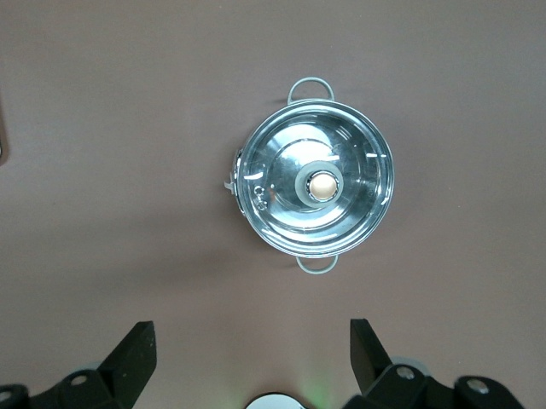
> how far away is the surface at [106, 214] from the surface at [221, 212]
Measure in cm. Leave out the unit.
21.8
> What is the distance between the camera and the surface at [221, 212] (cm)? Leave out the unit.
63.5
> What's the depth of the surface at [324, 193] in this frame (cm)? Leave out the unit.
46.6
> what depth is the surface at [14, 123] at
Measure in cm. Leave out the unit.
58.7
> What's the camera's distance to the surface at [260, 380] (cm)? Leave out the unit.
70.3
> how far away is the surface at [106, 214] from the camera in this shot
Measure in cm. Leave out the unit.
62.5
